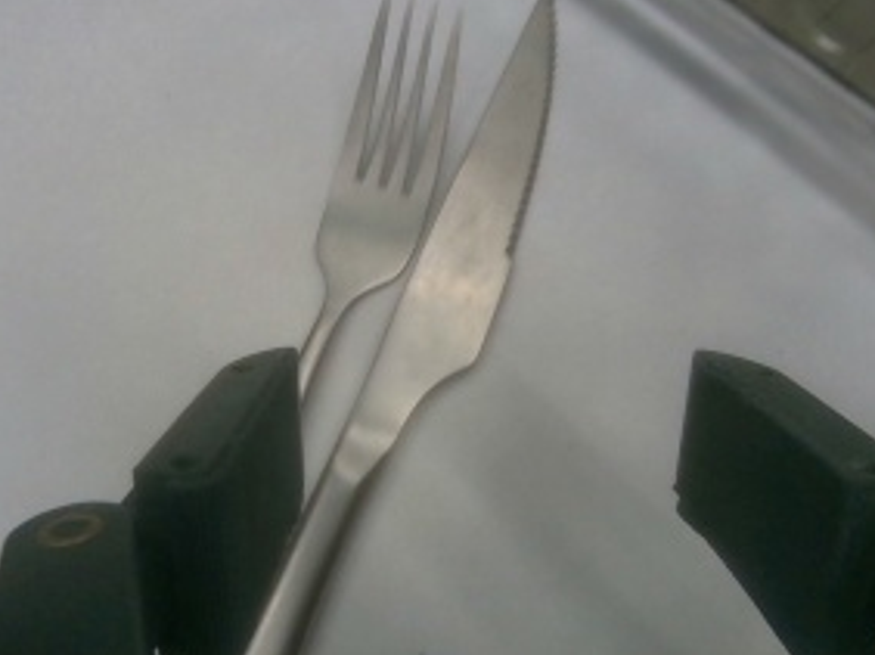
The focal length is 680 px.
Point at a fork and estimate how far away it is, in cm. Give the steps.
Location: (389, 169)
Opposite edges: (330, 191), (425, 217)
Apparent span = √((425 − 330)² + (217 − 191)²) = 98 px
Physical span ≈ 2.4 cm
Distance from the camera = focal length × physical span / apparent span = 680 × 2.4 / 98 = 16.7 cm
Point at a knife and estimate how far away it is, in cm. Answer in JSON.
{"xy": [442, 318], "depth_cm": 15.1}
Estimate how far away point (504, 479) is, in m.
0.144
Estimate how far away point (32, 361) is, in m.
0.157
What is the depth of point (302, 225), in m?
0.160
